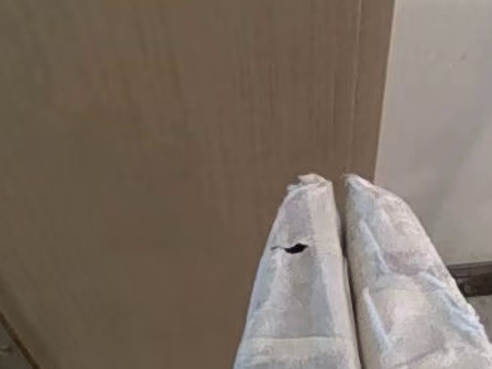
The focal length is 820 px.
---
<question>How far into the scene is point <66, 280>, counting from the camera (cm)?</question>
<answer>roughly 42.9 cm</answer>
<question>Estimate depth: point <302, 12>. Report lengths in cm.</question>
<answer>roughly 29.9 cm</answer>
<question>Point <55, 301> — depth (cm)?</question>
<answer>roughly 44.4 cm</answer>
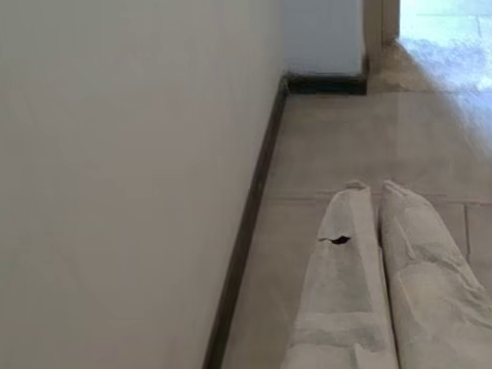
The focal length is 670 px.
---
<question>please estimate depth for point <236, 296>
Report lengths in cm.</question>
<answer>roughly 104.8 cm</answer>
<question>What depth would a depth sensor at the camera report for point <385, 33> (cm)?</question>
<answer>roughly 158.0 cm</answer>
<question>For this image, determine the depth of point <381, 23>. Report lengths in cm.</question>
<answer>roughly 155.2 cm</answer>
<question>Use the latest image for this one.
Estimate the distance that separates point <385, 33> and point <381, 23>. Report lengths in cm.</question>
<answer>roughly 3.5 cm</answer>
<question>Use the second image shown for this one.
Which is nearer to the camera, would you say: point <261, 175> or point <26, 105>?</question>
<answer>point <26, 105></answer>
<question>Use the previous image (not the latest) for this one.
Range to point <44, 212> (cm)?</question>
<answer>roughly 38.2 cm</answer>
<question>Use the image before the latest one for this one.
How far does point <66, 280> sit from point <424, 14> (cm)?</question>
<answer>roughly 27.4 cm</answer>
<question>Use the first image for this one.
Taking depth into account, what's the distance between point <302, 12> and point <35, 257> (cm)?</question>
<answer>roughly 19.3 cm</answer>
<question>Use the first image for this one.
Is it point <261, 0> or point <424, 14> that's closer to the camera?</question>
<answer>point <261, 0></answer>
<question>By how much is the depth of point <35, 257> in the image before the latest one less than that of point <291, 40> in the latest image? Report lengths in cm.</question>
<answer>101.8 cm</answer>
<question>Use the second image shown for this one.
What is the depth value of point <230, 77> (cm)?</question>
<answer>roughly 105.1 cm</answer>
